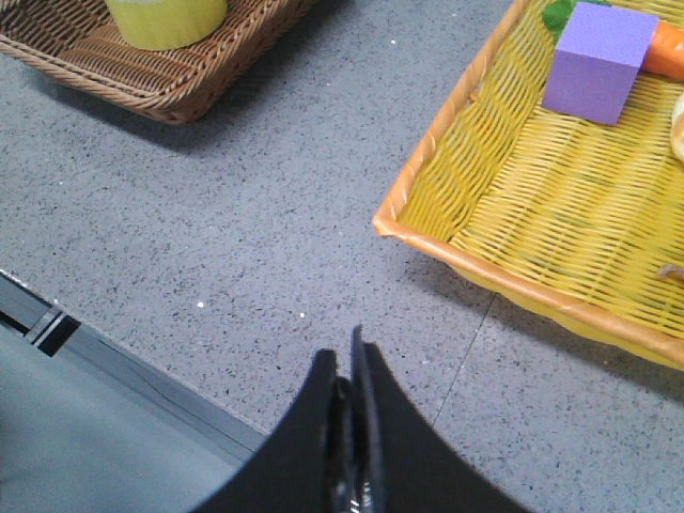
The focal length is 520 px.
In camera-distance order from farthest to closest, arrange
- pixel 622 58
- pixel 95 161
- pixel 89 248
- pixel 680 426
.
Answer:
1. pixel 95 161
2. pixel 89 248
3. pixel 622 58
4. pixel 680 426

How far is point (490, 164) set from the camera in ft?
1.297

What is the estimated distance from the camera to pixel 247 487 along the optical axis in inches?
2.61

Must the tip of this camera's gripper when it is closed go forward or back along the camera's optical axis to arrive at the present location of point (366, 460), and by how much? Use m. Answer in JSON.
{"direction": "back", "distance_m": 0.033}

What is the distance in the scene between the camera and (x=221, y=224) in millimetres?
410

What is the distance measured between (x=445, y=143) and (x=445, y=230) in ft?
0.192

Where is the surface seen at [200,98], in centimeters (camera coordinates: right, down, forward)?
(-11.5, -12.1, 44.2)

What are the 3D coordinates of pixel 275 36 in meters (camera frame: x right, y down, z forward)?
(-0.061, -0.199, 0.507)

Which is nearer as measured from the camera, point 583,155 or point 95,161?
point 583,155

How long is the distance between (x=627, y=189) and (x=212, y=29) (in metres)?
0.397

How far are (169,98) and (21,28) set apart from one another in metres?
0.218

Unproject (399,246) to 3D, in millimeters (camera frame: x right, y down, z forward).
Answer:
(45, 2, 387)

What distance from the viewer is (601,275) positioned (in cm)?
34.7

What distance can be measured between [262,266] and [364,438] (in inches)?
12.09

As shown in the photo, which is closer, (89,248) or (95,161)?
(89,248)

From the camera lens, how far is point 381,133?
0.452 metres

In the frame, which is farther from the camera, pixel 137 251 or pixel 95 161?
pixel 95 161

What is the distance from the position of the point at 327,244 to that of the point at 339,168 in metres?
0.075

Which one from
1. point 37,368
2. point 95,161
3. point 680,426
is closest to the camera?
point 680,426

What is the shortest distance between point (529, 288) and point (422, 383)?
95 millimetres

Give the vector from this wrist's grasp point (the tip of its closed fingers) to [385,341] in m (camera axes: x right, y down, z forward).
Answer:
(0.028, 0.032, 0.230)

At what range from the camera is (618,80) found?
15.14 inches

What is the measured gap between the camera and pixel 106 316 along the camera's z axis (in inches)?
14.69

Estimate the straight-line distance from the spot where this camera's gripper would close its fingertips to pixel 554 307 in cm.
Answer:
19.1

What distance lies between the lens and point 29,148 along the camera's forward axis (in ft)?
1.561

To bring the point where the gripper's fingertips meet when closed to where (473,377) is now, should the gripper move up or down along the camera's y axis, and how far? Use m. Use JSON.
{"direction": "down", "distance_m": 0.051}

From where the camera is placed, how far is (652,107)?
0.431m
